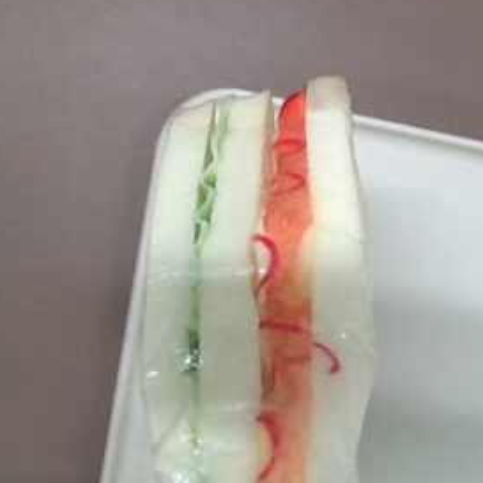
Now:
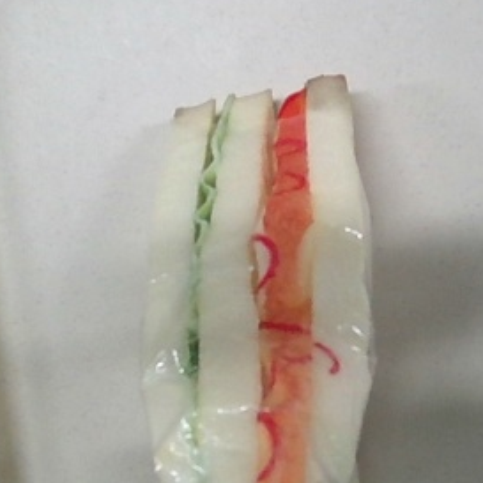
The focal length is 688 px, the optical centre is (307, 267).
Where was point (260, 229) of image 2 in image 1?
moved
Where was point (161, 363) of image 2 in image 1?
moved
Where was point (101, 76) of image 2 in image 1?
hidden
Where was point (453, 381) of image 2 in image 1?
[416, 422]
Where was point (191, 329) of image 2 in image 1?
moved
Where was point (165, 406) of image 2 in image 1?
moved
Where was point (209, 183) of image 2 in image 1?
moved
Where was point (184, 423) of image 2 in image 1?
moved
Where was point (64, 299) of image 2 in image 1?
hidden
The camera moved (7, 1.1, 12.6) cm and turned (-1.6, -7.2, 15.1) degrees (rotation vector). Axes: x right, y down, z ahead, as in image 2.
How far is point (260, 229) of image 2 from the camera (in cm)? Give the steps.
Match in image 1: it moved, so can't triangulate
Depth by eye ≈ 13.5 cm
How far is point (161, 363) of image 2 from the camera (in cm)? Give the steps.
Match in image 1: it moved, so can't triangulate
Depth by eye ≈ 12.7 cm
